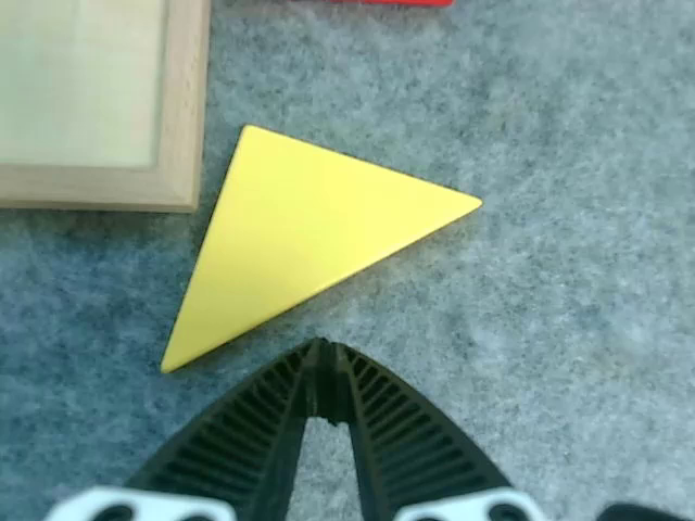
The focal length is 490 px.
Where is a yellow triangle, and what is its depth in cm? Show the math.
Position in the image: (307, 214)
Edge pixels: (241, 135), (323, 288)
Apparent size = √((323 − 241)² + (288 − 135)²) = 174 px
Physical size ≈ 4.6 cm
Distance from the camera = focal length × physical size / apparent size = 490 × 4.6 / 174 = 13.0 cm
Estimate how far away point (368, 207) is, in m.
0.130
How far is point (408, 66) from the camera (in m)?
0.147
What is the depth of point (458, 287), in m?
0.140
